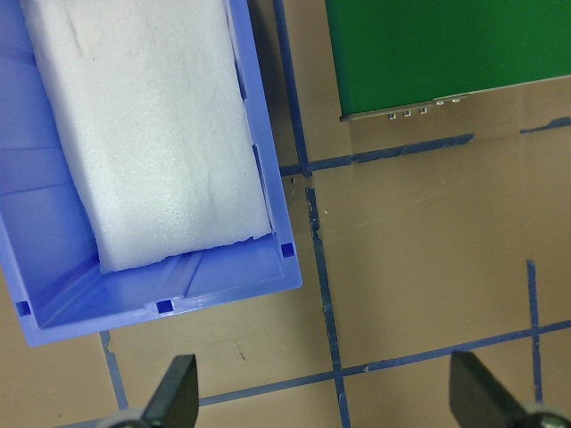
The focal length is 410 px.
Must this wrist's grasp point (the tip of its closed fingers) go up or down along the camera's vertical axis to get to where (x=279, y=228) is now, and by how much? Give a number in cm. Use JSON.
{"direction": "up", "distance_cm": 4.8}

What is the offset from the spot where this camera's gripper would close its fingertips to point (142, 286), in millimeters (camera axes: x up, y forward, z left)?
(-2, 186, 134)

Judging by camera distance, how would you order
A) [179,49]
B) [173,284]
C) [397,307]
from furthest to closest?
[397,307], [179,49], [173,284]

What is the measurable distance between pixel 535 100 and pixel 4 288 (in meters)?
0.59

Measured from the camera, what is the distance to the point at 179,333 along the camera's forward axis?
0.45 metres

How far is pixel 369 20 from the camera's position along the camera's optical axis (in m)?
0.34

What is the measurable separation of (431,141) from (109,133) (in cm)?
32.0

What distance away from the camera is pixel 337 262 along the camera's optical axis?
0.45m

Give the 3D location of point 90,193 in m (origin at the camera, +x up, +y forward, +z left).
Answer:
(0.020, 0.378, 0.180)

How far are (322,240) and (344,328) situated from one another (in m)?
0.11

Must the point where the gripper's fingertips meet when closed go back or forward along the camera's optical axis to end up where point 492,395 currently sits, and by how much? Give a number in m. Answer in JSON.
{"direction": "back", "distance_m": 0.046}

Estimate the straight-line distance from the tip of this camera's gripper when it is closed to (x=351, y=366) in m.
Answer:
0.34

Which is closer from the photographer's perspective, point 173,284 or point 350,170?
point 173,284

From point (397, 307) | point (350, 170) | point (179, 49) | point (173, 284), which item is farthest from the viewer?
point (397, 307)

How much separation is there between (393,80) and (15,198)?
12.21 inches

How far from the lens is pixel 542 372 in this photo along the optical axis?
0.50 metres

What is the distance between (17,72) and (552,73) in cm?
45.6

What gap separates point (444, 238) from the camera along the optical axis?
18.10 inches

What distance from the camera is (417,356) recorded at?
481 millimetres

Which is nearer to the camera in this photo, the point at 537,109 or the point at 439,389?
the point at 537,109

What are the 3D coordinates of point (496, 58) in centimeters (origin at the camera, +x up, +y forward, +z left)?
(13.7, 36.0, -18.2)

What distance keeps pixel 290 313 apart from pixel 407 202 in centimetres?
17.6

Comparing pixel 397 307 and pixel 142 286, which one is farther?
pixel 397 307

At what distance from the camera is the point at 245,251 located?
0.38 meters

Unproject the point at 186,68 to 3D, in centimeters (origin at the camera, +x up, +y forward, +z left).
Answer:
(13.2, 37.0, 9.0)

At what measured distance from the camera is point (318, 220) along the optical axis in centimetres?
44.1

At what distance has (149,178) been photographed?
0.38 metres
